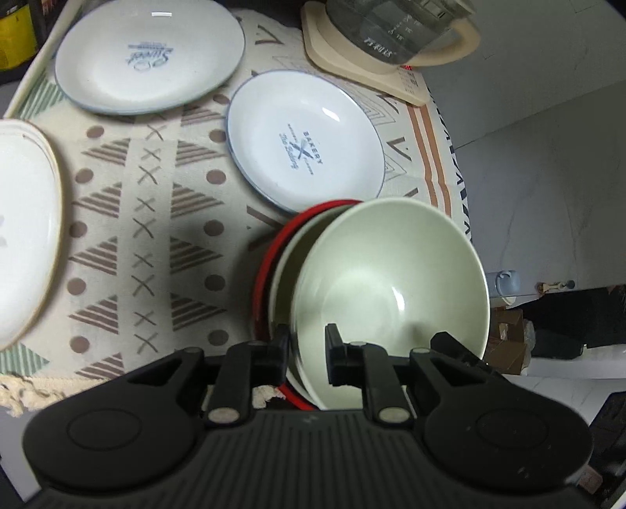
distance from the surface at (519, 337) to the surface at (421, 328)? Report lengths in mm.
1362 millimetres
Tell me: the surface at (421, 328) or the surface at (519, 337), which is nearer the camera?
the surface at (421, 328)
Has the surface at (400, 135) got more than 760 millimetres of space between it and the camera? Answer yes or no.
no
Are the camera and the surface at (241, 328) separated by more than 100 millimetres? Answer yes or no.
yes
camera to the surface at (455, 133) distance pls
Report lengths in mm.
868 millimetres
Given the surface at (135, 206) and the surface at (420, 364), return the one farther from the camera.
the surface at (135, 206)
